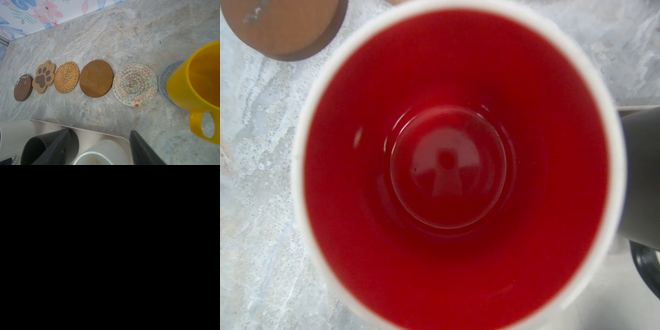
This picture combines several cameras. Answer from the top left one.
What horizontal-and-vertical displacement aligns the gripper with the yellow mug at [206, 77], in millimeters? Digits only. Positive means right and down. 208, -16
Tool tip moves 200 mm along its heading. Still short of the yellow mug at [206, 77] afterwards? Return a boolean. false
